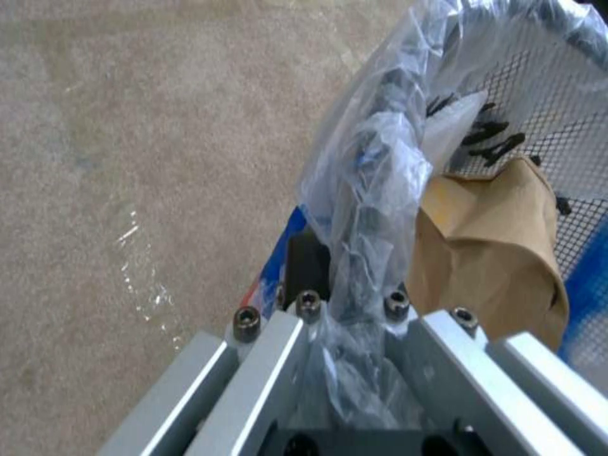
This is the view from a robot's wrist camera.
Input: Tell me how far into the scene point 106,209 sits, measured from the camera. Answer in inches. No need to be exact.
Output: About 17 in
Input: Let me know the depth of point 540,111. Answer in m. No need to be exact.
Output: About 0.16 m
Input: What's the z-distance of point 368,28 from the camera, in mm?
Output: About 847 mm
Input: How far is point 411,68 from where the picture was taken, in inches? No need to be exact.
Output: About 4 in
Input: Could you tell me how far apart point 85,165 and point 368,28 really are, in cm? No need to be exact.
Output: About 72 cm
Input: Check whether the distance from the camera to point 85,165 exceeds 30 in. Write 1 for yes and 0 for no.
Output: 0
